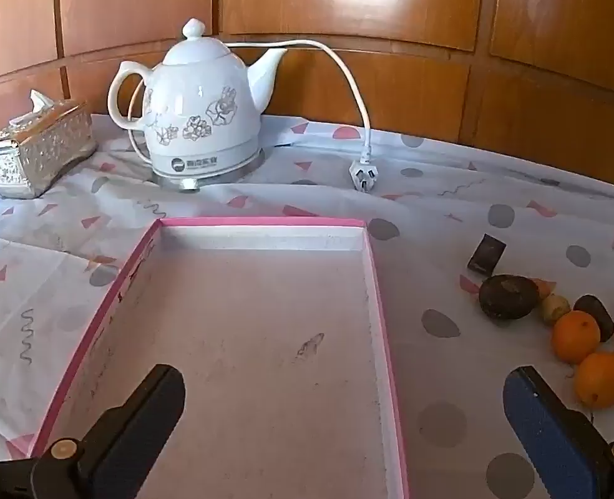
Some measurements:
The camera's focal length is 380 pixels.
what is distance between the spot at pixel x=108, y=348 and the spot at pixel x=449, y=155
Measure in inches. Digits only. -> 18.1
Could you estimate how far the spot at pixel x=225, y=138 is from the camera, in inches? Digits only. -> 16.6
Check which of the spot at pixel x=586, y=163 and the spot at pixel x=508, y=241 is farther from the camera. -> spot at pixel x=586, y=163
